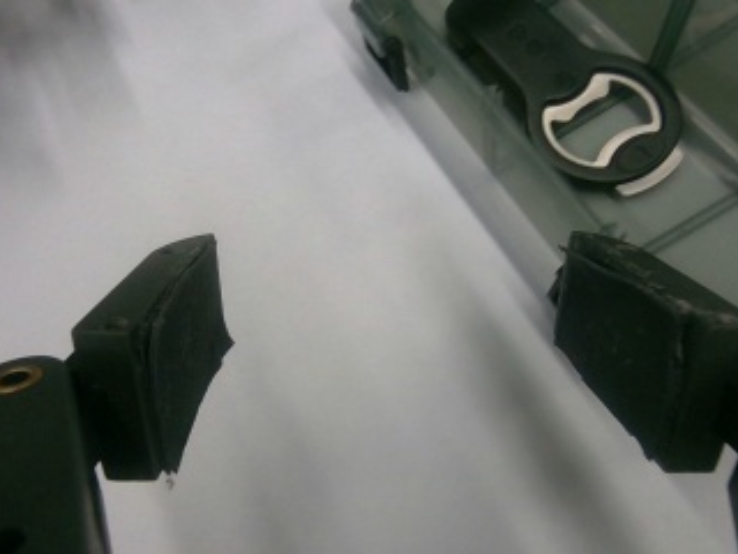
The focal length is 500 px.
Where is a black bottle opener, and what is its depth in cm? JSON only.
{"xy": [554, 75], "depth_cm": 16.5}
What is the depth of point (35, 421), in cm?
6.1
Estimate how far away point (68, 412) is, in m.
0.06
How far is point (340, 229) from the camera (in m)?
0.18
